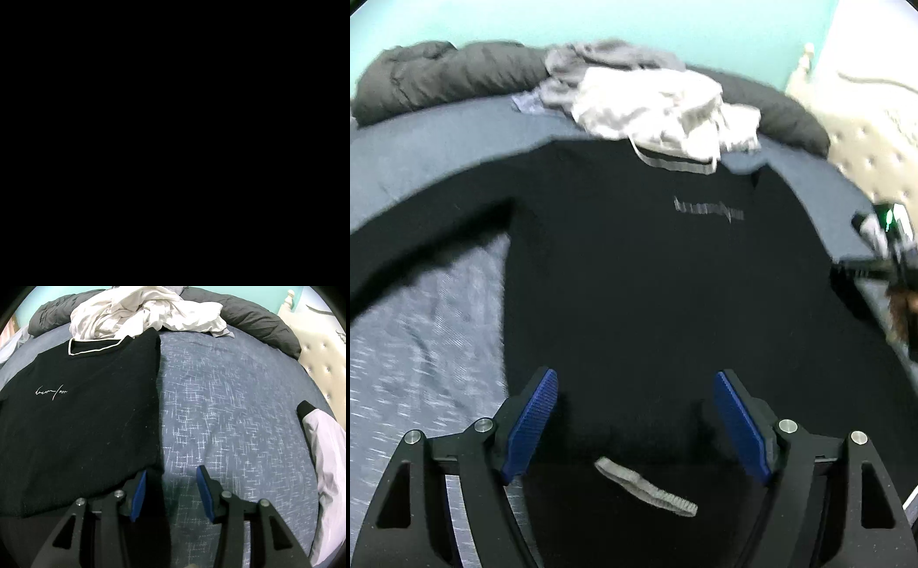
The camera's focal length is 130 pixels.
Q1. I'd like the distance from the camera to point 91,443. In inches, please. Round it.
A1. 4 in

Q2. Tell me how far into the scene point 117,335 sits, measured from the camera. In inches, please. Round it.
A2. 9 in

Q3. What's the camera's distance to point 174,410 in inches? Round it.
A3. 6 in

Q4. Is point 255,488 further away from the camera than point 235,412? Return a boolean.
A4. false

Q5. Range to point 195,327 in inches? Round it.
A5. 12 in

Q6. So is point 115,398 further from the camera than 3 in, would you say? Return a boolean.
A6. true

